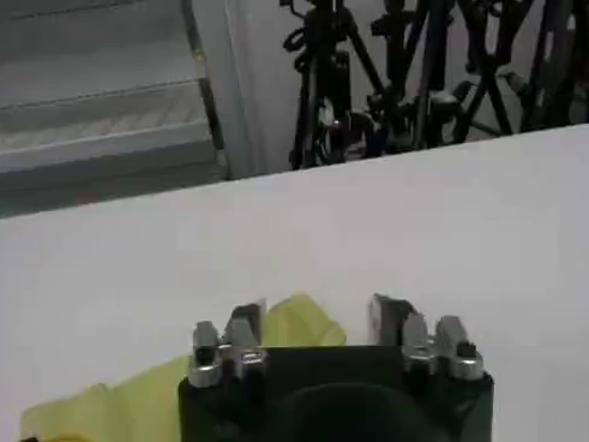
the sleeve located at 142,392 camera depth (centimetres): 17.8
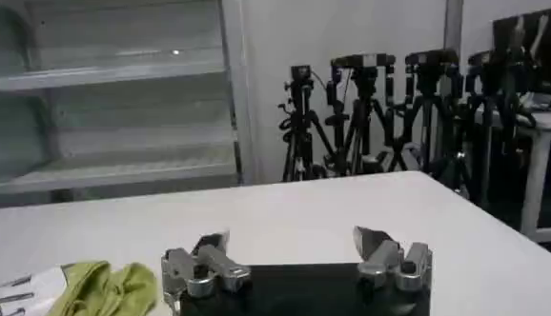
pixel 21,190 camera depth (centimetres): 118.8
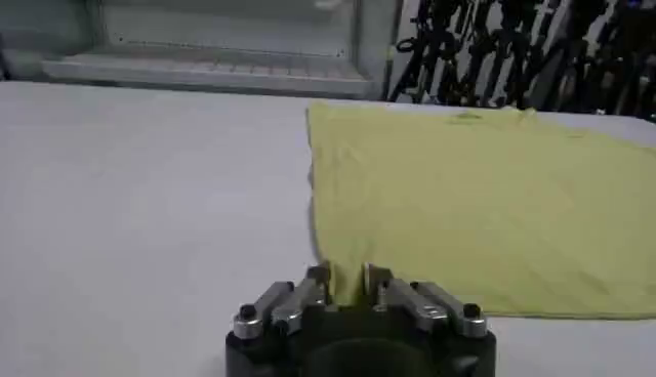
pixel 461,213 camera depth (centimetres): 31.2
